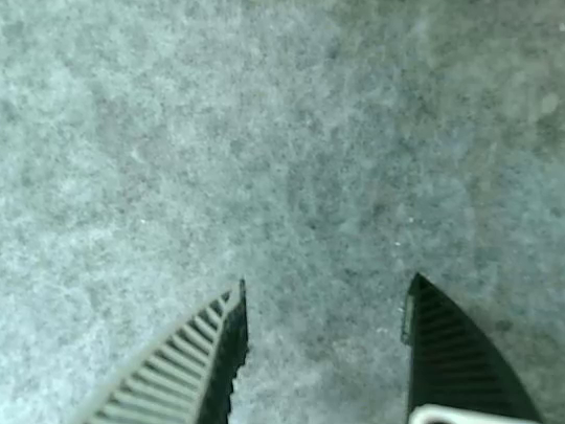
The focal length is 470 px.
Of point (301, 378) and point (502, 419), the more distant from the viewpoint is point (301, 378).
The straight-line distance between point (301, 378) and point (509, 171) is 8.2 centimetres.
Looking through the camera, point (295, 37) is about 12.6 centimetres away.
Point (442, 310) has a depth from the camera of 11.0 centimetres.
